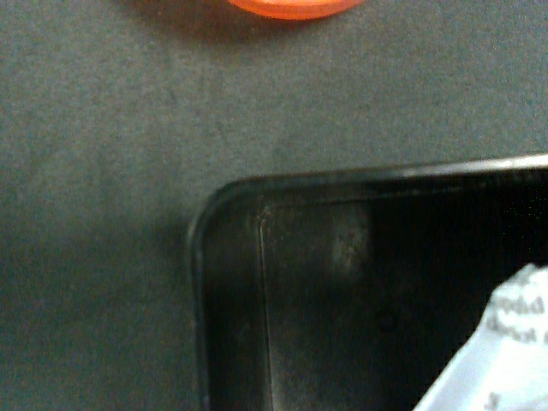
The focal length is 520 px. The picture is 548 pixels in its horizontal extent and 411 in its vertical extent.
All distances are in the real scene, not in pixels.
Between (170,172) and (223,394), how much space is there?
12.8 centimetres

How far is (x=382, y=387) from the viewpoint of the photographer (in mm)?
198

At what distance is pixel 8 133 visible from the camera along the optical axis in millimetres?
203

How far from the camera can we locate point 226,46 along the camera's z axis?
0.20m

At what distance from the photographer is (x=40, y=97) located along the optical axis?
0.20 metres

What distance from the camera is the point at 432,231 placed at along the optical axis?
19.8 cm

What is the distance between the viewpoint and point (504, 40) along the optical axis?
0.20 metres

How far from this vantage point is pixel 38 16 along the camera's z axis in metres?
0.20

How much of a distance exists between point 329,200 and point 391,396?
7.8 cm

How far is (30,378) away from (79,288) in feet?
0.13

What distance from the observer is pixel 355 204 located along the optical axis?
198 millimetres

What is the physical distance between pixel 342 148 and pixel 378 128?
0.02 metres

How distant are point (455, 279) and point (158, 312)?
114 mm

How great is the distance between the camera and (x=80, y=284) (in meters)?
0.20

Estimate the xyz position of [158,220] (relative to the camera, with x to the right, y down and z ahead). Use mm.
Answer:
(-45, 6, 202)

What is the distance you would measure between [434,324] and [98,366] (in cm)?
13.0

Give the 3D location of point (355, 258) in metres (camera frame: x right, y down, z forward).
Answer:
(0.031, 0.020, 0.198)

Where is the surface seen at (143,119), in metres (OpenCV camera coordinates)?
(-0.051, -0.034, 0.202)
